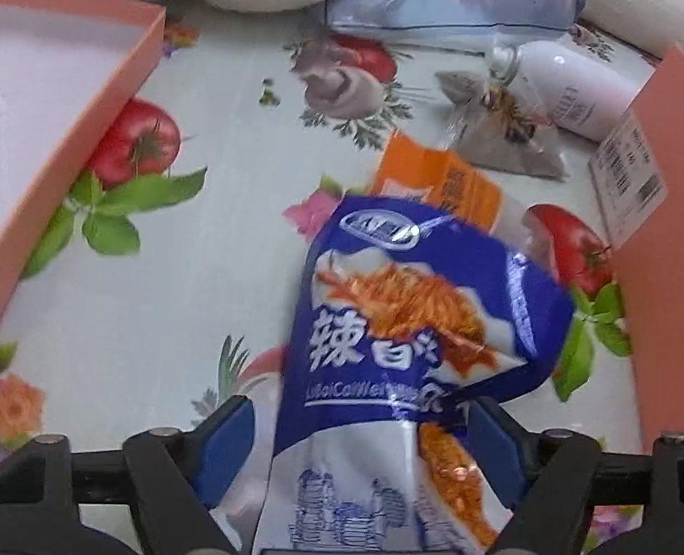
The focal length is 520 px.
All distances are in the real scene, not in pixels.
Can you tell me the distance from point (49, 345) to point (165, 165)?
0.105 m

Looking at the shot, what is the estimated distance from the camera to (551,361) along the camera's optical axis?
16.8 centimetres

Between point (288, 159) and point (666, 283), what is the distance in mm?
209

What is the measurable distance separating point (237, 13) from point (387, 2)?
104 millimetres

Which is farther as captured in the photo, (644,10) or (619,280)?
(644,10)

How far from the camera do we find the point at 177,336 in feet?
0.625

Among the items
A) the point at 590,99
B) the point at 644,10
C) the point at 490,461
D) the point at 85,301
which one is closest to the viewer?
the point at 490,461

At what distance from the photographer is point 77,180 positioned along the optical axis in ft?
0.706

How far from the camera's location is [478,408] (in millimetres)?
130

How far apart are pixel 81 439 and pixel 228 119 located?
180 mm

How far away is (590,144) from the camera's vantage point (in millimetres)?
364

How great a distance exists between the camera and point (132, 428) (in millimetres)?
166

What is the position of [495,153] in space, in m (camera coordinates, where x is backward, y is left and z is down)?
(-0.301, -0.092, -0.075)

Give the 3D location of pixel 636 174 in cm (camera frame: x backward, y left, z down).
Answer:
(-28.4, -18.2, -6.5)

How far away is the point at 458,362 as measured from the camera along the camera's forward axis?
0.160 meters

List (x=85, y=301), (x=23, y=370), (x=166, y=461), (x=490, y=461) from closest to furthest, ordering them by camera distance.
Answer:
(x=166, y=461), (x=490, y=461), (x=23, y=370), (x=85, y=301)

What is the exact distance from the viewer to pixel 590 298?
271 millimetres

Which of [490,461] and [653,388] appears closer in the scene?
[490,461]

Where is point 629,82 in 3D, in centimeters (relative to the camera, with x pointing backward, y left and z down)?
(-32.7, -21.2, -14.6)

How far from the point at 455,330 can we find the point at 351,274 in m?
0.039

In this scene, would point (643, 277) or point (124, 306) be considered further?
point (643, 277)

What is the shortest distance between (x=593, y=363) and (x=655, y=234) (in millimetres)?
84

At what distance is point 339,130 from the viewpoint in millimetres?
288
